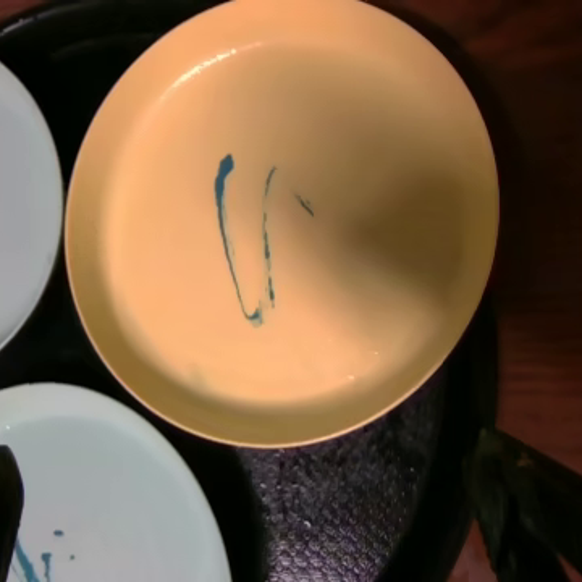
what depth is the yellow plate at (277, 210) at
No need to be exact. 23 cm.
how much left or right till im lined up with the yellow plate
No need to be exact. Right 2 cm.
